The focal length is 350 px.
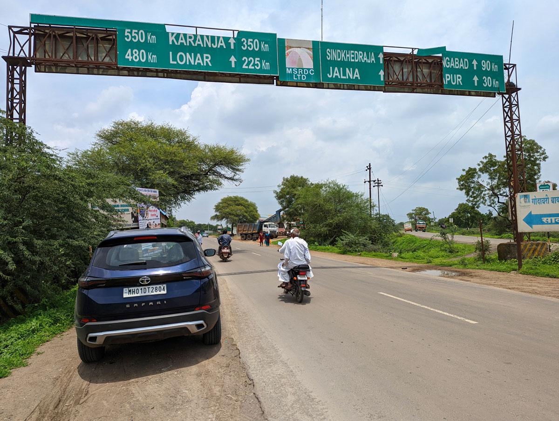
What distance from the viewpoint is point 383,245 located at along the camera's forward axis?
2998 centimetres

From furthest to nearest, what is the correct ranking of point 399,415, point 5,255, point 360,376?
1. point 5,255
2. point 360,376
3. point 399,415

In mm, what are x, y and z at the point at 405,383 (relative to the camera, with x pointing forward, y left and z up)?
(3730, -1341, -1840)

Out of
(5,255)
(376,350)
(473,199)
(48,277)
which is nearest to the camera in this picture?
(376,350)

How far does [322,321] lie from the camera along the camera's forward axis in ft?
20.9

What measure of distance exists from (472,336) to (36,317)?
7.56 meters

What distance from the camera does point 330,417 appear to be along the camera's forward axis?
313cm

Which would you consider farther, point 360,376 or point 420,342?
point 420,342

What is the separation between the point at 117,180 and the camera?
11.9 m

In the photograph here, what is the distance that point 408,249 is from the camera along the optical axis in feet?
92.7

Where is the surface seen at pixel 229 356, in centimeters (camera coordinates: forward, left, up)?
(473, 67, -196)

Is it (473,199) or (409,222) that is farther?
(409,222)

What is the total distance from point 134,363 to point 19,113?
1005 centimetres

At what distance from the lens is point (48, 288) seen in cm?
747

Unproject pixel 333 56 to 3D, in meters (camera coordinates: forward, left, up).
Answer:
(13.40, -2.07, 5.88)

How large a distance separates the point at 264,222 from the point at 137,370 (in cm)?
5014

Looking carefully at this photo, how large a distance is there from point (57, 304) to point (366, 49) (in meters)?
13.2

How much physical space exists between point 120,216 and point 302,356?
8.85 metres

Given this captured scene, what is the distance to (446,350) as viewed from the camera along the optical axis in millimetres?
4676

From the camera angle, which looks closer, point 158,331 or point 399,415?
point 399,415

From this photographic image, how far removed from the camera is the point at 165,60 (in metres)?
12.0

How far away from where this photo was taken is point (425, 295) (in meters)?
8.59

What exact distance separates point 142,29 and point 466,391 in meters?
13.2
